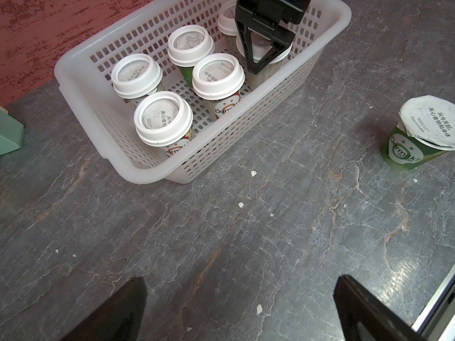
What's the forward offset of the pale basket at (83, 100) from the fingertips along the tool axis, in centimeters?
19.1

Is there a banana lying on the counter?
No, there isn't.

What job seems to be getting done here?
Moving lidded cups into or out of a basket

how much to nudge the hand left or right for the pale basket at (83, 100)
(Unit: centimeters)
19.2 to the left

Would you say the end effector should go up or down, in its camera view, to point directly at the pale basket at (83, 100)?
up

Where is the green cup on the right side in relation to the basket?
It stands on the dark countertop, outside the basket and to its right.

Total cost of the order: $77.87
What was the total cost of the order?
$77.87

